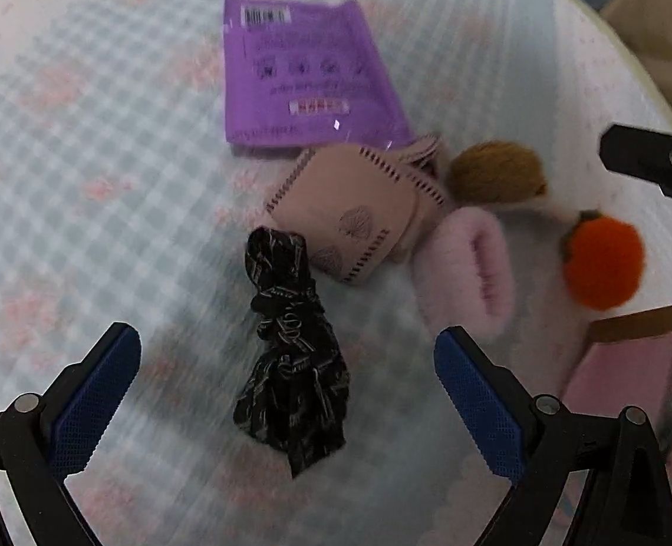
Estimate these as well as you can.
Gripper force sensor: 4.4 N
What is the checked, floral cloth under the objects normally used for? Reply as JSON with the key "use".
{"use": "covering a surface"}
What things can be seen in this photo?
In view are a purple packet, a pinkish-beige folded cloth item, a knotted black patterned cloth item, a fuzzy pink band, a fuzzy brown object, a fuzzy orange ball and a checked floral cloth, along with the gripper's jaws.
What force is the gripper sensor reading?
The gripper force sensor reads 4.4 N.
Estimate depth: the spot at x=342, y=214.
199 millimeters
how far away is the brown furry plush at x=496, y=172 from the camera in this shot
218 millimeters
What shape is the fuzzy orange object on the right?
It is round, like a small ball.
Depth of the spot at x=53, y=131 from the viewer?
181 millimeters
